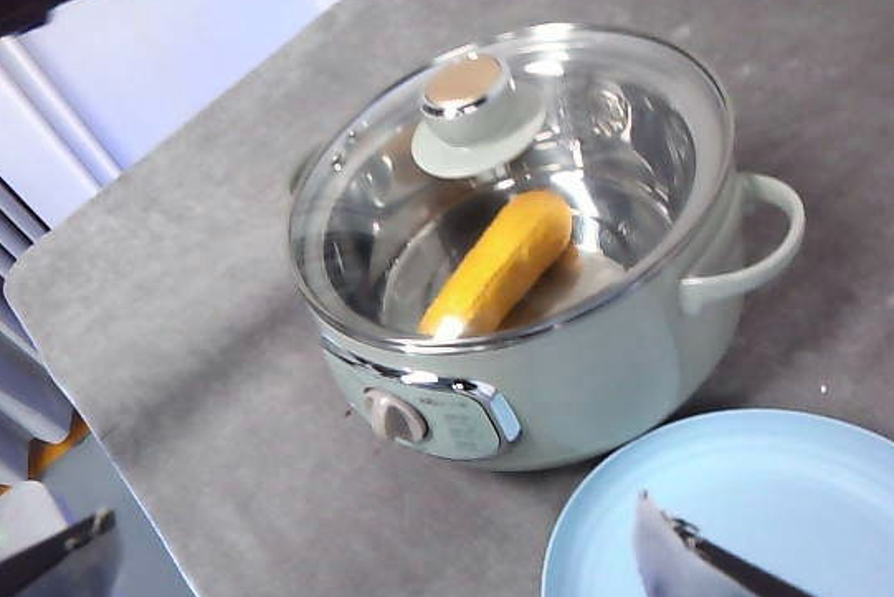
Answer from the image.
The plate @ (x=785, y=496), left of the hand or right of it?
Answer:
Right
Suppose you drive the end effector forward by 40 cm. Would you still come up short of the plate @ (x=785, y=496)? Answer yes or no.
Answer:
No
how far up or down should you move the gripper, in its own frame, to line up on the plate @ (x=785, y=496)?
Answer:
11.6 cm down
